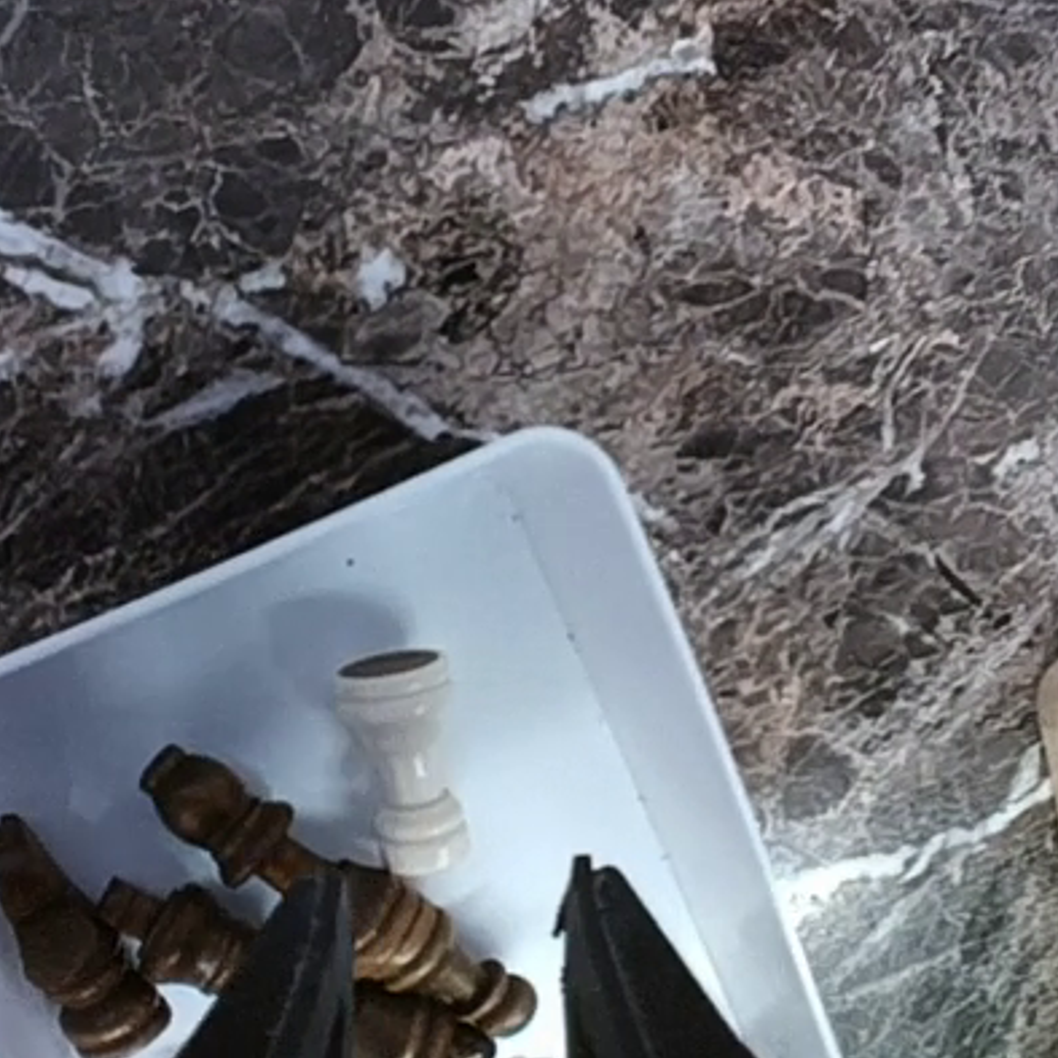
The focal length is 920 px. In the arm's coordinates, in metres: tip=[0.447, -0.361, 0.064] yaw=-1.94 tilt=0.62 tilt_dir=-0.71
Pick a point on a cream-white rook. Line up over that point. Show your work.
Cream-white rook: at (390, 699)
Where the gripper would land: (409, 840)
Offset right in the picture ~ -0.003 m
Offset up in the picture ~ 0.021 m
Picture right, in the arm's axes = (cos(yaw), sin(yaw)) = (cos(-1.94), sin(-1.94)) = (-0.361, -0.933)
Picture up, in the arm's axes = (-sin(yaw), cos(yaw)) = (0.933, -0.361)
Move = offset right * picture right + offset up * picture up = -0.003 * (-0.361, -0.933) + 0.021 * (0.933, -0.361) = (0.021, -0.005) m
Goal = tip + move = (0.447, -0.361) + (0.021, -0.005) = (0.468, -0.366) m
Length of the move = sqrt(0.021**2 + (-0.005)**2) = 0.022 m
Lined up already (within 0.02 m)? 0.022 >= 0.02, so no
